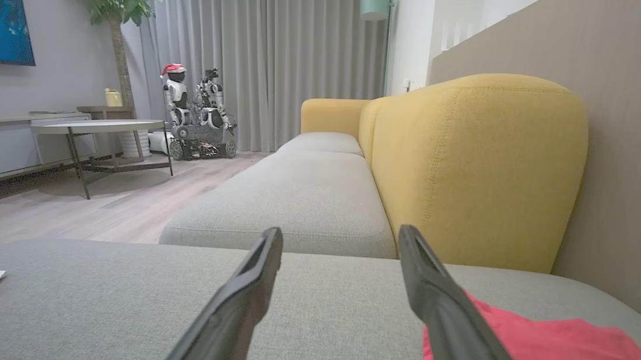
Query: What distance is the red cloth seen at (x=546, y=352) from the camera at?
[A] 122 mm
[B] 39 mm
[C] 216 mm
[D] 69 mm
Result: C
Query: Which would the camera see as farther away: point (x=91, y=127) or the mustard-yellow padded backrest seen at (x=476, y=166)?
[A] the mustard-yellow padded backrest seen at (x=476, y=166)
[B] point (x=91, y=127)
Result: B
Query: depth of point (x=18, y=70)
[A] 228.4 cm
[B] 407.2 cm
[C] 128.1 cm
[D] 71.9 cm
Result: A
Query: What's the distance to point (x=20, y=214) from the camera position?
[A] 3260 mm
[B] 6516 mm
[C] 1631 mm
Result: C
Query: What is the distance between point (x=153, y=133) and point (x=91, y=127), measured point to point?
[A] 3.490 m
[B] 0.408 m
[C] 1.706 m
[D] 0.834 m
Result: C
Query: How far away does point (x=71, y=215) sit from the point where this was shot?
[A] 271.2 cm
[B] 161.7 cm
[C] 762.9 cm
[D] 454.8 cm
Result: B
